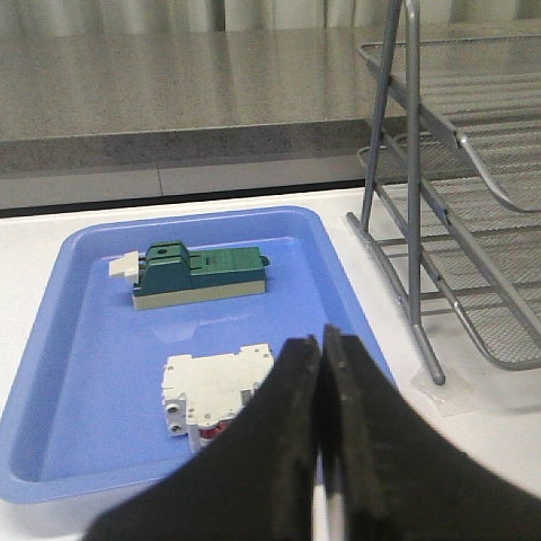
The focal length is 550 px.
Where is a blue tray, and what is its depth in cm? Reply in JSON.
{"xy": [83, 431], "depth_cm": 39.4}
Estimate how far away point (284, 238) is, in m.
0.621
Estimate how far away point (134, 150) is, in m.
0.660
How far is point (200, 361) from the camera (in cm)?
40.0
